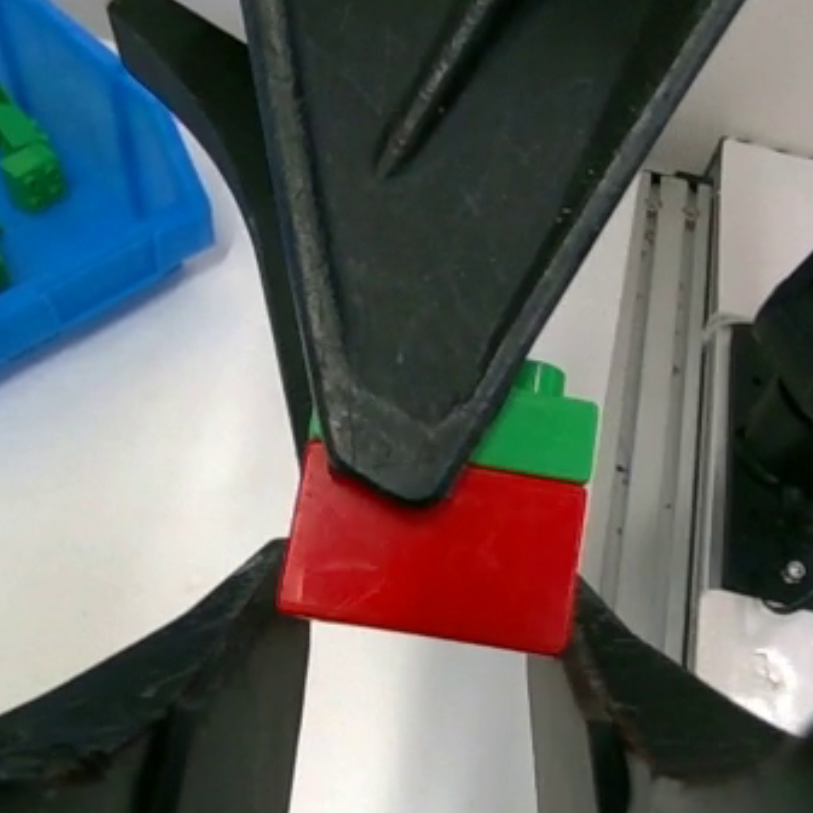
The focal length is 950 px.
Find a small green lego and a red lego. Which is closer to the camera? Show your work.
Small green lego: pixel (35, 182), depth: about 59.5 cm
Red lego: pixel (475, 567), depth: about 10.5 cm
Compare the depths: 10.5 < 59.5
Answer: red lego
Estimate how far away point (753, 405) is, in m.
0.56
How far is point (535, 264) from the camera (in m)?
0.10
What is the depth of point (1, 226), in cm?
60.0
